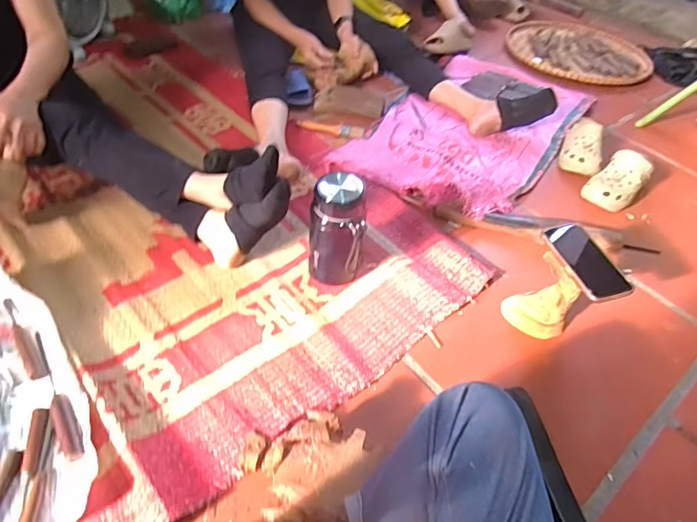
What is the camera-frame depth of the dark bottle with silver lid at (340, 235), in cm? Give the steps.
Opposite edges: (340, 171), (335, 285)
Actual size across the line of sight ≈ 20.5 cm
Apparent size = √((340 - 335)² + (285 - 171)²) = 114 px
Focal length ≈ 460 px
Distance = focal length · actual size / apparent size = 460 · 20.5 / 114 = 82.7 cm
